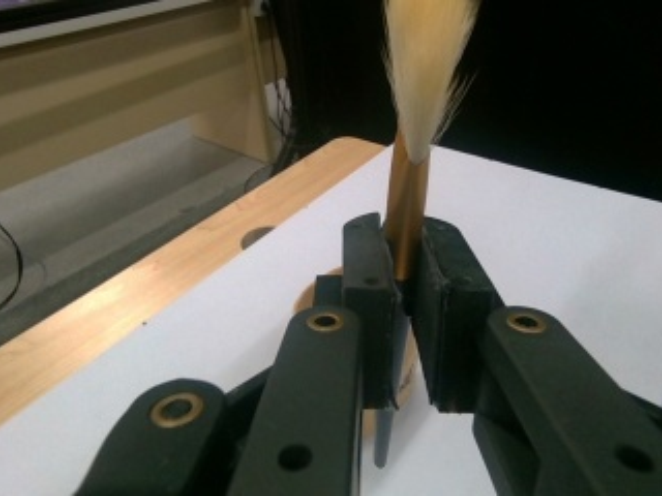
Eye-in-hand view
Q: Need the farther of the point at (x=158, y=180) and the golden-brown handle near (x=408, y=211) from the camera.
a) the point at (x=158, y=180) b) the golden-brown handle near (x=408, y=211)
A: a
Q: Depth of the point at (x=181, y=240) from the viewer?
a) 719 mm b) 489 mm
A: b
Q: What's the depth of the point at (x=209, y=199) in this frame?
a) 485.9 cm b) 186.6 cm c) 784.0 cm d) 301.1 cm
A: b
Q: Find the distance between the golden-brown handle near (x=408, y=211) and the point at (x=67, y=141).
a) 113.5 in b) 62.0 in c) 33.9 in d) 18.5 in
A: b
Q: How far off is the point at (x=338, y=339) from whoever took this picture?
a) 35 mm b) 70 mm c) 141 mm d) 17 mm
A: b
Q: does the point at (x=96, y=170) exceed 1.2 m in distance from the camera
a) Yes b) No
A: a
